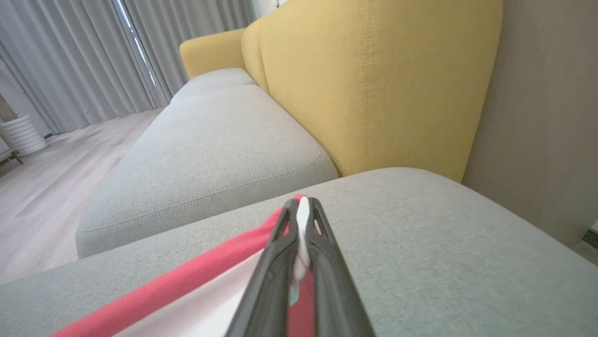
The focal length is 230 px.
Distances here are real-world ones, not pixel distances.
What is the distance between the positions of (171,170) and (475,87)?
0.636 meters

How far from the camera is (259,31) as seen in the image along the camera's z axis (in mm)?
1246

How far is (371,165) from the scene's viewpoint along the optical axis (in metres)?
0.477

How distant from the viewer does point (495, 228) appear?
240 mm

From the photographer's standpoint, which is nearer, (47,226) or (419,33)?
(419,33)

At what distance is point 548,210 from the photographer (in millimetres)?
436

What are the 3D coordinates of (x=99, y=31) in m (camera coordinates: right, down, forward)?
(-2.299, -1.797, 2.519)

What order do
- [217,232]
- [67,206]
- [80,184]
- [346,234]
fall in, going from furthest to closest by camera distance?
[80,184] > [67,206] > [217,232] > [346,234]

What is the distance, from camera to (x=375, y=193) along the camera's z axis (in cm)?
31.4

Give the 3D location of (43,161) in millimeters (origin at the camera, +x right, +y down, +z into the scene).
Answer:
(-2323, -231, 1977)

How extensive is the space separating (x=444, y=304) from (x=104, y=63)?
386.2cm

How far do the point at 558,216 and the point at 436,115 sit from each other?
316mm

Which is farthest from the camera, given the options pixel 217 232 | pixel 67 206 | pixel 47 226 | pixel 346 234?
pixel 67 206

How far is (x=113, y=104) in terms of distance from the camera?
290.7cm

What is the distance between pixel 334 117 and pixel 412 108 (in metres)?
0.156

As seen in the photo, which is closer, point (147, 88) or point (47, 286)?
point (47, 286)

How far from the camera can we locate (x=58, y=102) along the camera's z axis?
106.46 inches

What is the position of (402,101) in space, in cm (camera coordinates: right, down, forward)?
(18.2, -15.1, 40.4)

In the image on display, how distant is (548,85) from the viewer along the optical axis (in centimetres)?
37.6

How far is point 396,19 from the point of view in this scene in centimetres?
34.0

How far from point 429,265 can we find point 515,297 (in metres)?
0.064

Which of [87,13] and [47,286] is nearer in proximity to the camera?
[47,286]

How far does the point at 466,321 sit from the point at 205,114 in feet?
2.863
